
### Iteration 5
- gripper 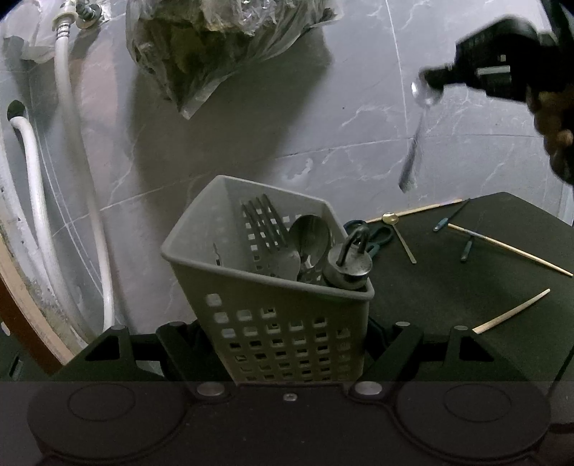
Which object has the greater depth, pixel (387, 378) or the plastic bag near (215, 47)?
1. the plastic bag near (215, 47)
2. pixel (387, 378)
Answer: 1.

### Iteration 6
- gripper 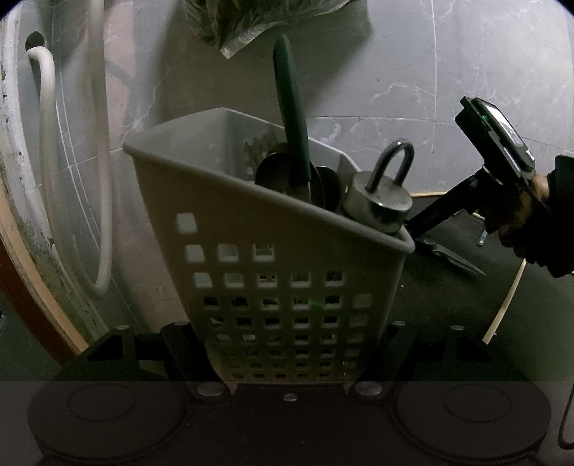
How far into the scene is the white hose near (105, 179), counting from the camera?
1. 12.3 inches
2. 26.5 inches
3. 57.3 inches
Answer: 1.
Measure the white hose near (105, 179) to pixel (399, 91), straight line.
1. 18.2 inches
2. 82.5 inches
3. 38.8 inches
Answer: 1.
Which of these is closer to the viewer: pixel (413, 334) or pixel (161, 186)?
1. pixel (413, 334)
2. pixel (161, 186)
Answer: 2.

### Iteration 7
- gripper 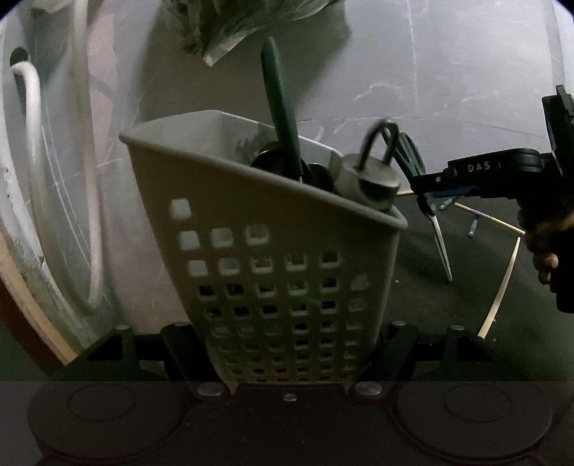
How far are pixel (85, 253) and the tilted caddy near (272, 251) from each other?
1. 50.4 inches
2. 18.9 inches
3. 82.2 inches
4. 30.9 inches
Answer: 2.
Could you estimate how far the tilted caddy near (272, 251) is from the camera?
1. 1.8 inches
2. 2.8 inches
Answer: 2.
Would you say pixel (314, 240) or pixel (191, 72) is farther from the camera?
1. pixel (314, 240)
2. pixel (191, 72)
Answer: 2.

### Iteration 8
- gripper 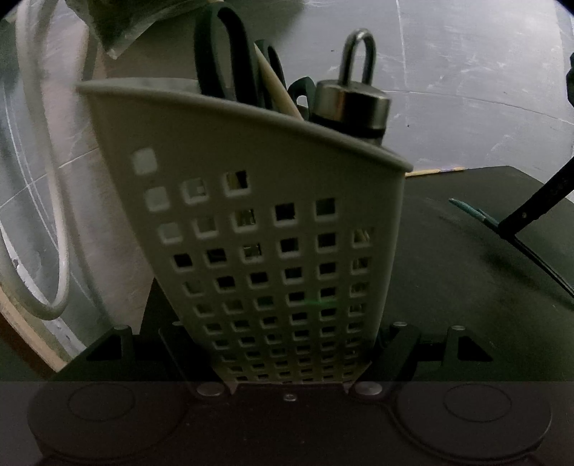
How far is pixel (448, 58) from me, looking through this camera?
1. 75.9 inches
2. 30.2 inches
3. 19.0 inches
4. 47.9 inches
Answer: 3.
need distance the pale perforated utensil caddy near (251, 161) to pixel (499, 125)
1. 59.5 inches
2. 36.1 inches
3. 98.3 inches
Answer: 2.
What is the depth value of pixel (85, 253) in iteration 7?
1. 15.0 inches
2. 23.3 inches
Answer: 1.
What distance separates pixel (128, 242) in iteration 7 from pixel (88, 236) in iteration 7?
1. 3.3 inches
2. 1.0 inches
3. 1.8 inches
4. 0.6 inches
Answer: 1.
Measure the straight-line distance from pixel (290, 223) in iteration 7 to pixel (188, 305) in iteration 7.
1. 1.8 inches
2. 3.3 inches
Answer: 1.
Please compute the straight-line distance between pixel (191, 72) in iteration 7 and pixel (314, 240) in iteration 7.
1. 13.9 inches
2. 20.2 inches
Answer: 1.
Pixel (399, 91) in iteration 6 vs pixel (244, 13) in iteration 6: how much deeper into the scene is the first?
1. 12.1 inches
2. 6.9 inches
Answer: 2.
